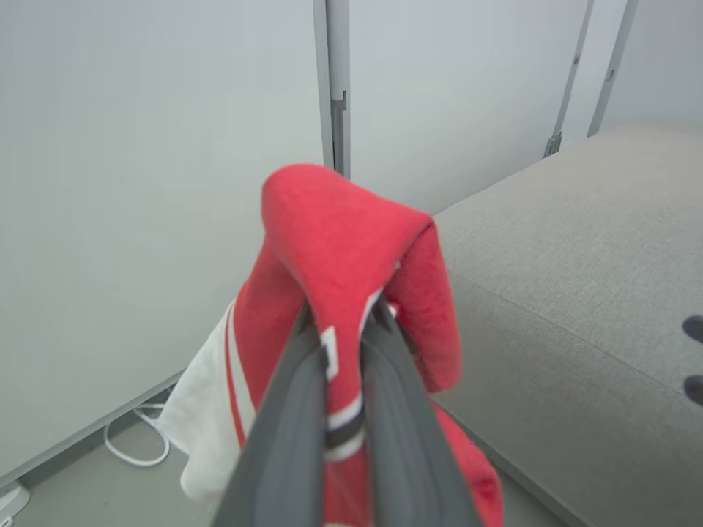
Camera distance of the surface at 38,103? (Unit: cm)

37.9 cm.

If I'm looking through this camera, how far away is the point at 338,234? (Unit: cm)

8.5 cm.

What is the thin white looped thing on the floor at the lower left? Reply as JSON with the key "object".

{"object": "cable"}

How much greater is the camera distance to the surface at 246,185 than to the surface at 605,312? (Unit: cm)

23.1 cm.

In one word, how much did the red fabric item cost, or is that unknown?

Unknown

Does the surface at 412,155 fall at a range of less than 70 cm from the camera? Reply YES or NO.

NO.

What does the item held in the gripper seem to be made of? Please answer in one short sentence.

It seems to be made of soft fabric.

